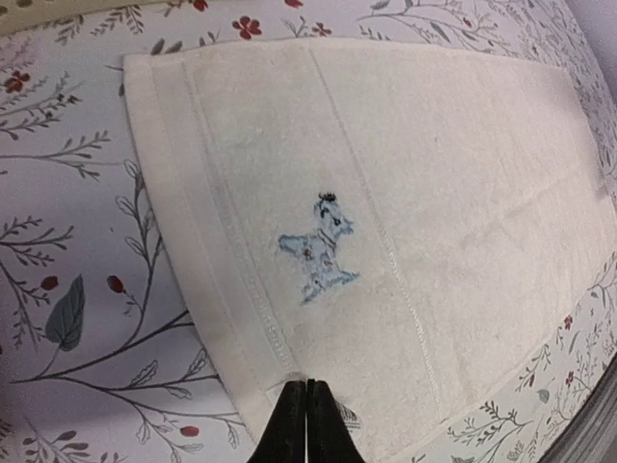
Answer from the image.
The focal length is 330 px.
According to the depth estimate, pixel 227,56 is 15.0cm from the camera.
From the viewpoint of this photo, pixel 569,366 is 22.7cm away.
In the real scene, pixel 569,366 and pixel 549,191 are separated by 17.0cm, point to point.
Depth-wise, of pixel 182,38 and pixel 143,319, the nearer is pixel 143,319.
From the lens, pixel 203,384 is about 12.5cm away.
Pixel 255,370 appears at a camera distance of 13.3cm.
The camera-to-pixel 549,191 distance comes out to 23.8cm.
